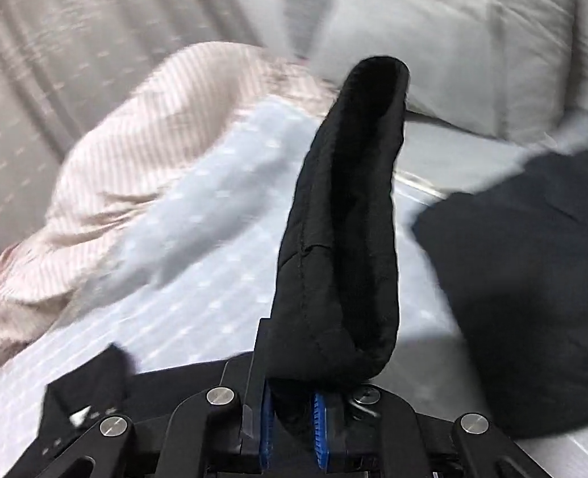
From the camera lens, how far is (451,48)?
53.4cm

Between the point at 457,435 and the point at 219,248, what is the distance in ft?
2.134

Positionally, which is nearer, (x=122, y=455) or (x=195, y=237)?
(x=122, y=455)

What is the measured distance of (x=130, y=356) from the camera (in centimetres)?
56.4

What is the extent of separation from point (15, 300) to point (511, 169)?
1.162 m

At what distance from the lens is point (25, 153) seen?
63.07 inches

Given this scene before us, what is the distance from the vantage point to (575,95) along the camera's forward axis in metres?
0.474

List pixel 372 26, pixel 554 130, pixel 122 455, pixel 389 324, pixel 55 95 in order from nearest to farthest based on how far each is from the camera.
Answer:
pixel 122 455
pixel 389 324
pixel 554 130
pixel 372 26
pixel 55 95

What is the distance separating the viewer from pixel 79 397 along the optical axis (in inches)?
19.56

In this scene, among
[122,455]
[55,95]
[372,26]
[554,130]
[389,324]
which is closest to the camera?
[122,455]

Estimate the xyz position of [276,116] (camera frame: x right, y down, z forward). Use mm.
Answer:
(-38, -263, 718)

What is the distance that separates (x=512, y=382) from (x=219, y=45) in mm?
1067

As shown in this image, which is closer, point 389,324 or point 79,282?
point 389,324

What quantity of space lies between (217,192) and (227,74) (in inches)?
16.92

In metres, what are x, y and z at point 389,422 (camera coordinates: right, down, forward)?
(0.022, 0.042, 0.069)

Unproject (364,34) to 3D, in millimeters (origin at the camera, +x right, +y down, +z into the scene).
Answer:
(164, -474, 700)

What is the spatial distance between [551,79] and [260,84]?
2.443 ft

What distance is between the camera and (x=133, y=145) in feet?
2.567

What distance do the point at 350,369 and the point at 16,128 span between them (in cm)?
231.2

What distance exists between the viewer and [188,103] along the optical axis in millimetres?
830

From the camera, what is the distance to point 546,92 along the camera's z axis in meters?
0.457

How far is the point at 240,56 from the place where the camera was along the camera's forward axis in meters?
0.929

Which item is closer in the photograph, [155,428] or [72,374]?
[155,428]
